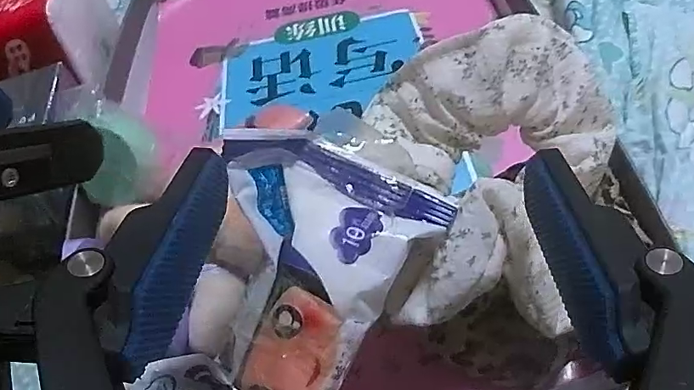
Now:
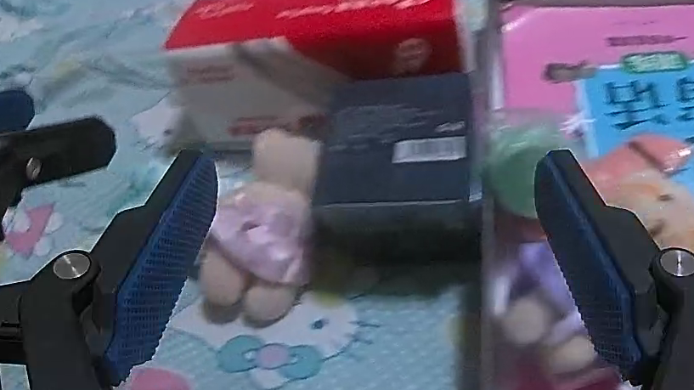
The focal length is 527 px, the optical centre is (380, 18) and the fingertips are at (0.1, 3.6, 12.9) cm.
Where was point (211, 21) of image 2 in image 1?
out of view
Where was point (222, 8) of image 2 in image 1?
out of view
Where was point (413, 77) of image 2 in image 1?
[14, 78]
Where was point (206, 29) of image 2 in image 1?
out of view
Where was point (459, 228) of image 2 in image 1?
[52, 222]
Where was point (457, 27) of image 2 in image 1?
[50, 19]
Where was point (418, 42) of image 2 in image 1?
[20, 42]
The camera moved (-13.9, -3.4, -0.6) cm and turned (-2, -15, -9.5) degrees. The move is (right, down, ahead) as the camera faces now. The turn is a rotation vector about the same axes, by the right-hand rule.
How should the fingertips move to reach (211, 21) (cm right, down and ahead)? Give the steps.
In image 1: out of view, so can't triangulate
Depth ≈ 30.8 cm
Right of the camera ≈ -10.3 cm
Down from the camera ≈ 0.2 cm
Offset = (right, down, depth) − fingertips = (-10.3, 0.2, 30.8) − (0.1, 3.6, 12.9) = (-10.4, -3.4, 17.9) cm
Between the fingers? no
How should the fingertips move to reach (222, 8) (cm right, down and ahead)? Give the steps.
In image 1: out of view, so can't triangulate
Depth ≈ 31.9 cm
Right of the camera ≈ -9.9 cm
Down from the camera ≈ -0.7 cm
Offset = (right, down, depth) − fingertips = (-9.9, -0.7, 31.9) − (0.1, 3.6, 12.9) = (-10.0, -4.3, 19.0) cm
Between the fingers? no
